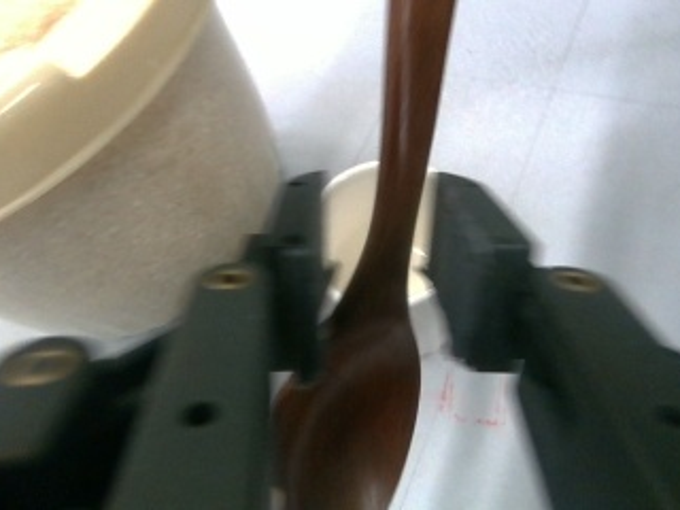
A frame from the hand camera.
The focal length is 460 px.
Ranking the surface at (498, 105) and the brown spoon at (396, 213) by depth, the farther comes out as the surface at (498, 105).
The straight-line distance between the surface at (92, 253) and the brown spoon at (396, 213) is 12.2cm.
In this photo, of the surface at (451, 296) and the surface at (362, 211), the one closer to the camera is the surface at (451, 296).
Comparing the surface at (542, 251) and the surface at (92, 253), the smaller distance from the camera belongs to the surface at (92, 253).
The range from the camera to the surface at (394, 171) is 10.0cm.
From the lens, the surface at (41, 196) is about 13.7cm away.
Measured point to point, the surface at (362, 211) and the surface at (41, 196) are 11.3cm apart.
